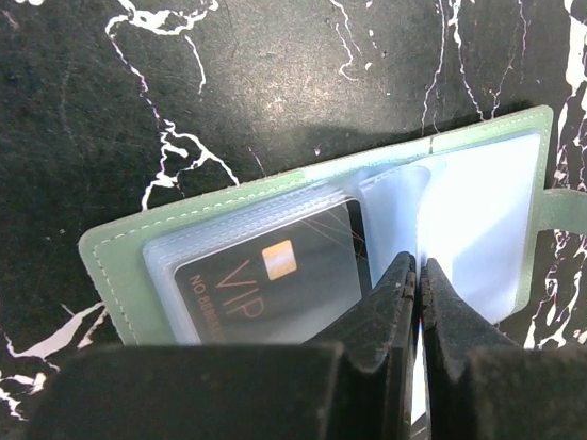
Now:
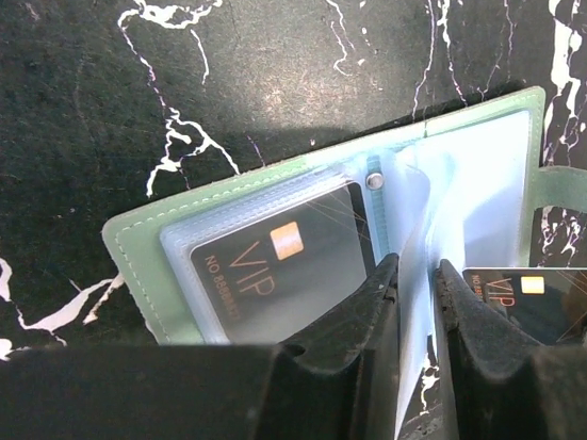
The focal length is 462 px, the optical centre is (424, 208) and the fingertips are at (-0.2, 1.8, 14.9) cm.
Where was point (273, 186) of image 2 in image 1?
[268, 201]
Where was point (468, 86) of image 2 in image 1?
[480, 89]
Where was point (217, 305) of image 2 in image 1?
[201, 328]
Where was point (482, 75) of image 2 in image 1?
[494, 76]
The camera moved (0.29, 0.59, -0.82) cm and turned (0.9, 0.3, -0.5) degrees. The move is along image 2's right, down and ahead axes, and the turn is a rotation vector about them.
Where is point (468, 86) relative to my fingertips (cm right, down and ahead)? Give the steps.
Match in image 1: (480, 89)
Lens distortion: small
Corrected for the turn = (480, 89) rotated by (-0.9, -0.3, 0.5) degrees = (478, 97)
Shift in y = 97 - 86 = 11 px
Pixels from centre = 97 - 208 = -111 px
Depth = (focal length · move down - pixels from centre · move ahead) / shift = (462 · 0.59 - (-111) · (-0.82)) / 11 = (272.58 - 91.02) / 11 = 181.56 / 11 = 16.5 cm
Right of the camera = (x - centre x) · depth / focal length = (468 - 424) · 16.5 / 462 = 1.6 cm
Down from the camera = (y - centre y) · depth / focal length = (86 - 208) · 16.5 / 462 = -4.4 cm
Offset = (right, down, depth) - fingertips = (1.6, -4.4, 16.5) - (-0.2, 1.8, 14.9) = (1.8, -6.2, 1.6) cm
Between the fingers? no
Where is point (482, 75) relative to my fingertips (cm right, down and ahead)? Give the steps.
Match in image 1: (494, 76)
Lens distortion: small, but there's too little parallax to triangulate reliably
Depth ≈ 17.3 cm
Right of the camera = (x - centre x) · depth / focal length = (482 - 424) · 17.3 / 462 = 2.2 cm
Down from the camera = (y - centre y) · depth / focal length = (75 - 208) · 17.3 / 462 = -5.0 cm
Offset = (right, down, depth) - fingertips = (2.2, -5.0, 17.3) - (-0.2, 1.8, 14.9) = (2.4, -6.8, 2.4) cm
Between the fingers? no
